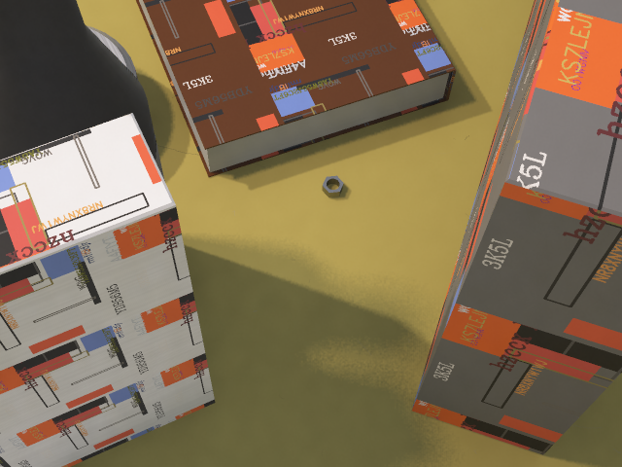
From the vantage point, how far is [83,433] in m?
0.378

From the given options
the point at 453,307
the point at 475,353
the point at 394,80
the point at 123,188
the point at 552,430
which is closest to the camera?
the point at 123,188

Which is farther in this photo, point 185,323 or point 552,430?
point 552,430

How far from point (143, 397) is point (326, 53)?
209mm

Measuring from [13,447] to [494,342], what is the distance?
0.187 metres

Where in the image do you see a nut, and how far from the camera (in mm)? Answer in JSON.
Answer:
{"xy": [332, 181], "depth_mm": 476}

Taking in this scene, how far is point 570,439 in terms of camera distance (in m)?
0.417

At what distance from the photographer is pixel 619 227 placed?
246 mm

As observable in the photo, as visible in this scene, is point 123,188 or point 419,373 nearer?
point 123,188

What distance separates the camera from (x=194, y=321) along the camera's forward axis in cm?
33.5

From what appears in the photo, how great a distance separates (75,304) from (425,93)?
10.50 inches

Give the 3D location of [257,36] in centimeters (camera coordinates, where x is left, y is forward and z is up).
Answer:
(2.9, 48.8, 10.4)

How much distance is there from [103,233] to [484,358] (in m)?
0.158

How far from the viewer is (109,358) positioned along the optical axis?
1.077 feet

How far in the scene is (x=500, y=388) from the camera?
365 millimetres

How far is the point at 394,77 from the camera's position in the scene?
1.567 feet

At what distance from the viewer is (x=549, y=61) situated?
0.264 m

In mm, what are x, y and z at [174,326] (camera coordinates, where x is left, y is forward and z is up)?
(49, 330, -33)
